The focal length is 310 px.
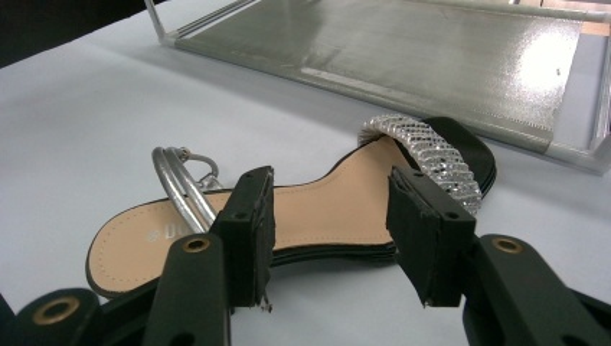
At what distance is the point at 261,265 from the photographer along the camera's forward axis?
0.082 metres

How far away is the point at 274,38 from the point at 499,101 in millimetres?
269

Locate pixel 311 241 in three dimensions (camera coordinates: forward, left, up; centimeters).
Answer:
(15.9, -0.4, -3.5)

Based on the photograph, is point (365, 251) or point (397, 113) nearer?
point (365, 251)

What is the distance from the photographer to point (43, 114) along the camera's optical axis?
335mm

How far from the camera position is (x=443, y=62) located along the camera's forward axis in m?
0.323

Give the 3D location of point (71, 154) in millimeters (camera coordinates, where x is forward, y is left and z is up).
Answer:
(283, 212, 16)

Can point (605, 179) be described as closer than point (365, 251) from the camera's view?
No

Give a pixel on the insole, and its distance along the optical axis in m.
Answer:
(324, 209), 0.178 m

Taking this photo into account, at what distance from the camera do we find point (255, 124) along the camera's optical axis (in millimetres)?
285

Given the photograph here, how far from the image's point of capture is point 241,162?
253mm

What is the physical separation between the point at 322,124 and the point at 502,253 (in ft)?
0.725

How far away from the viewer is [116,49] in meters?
0.433

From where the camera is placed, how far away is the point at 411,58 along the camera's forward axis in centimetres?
33.5

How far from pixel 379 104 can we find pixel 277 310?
0.197 m

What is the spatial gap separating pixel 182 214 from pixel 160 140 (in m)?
0.179

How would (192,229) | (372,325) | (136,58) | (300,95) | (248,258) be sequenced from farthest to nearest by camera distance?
(136,58)
(300,95)
(372,325)
(192,229)
(248,258)

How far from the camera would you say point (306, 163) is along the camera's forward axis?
0.245 metres
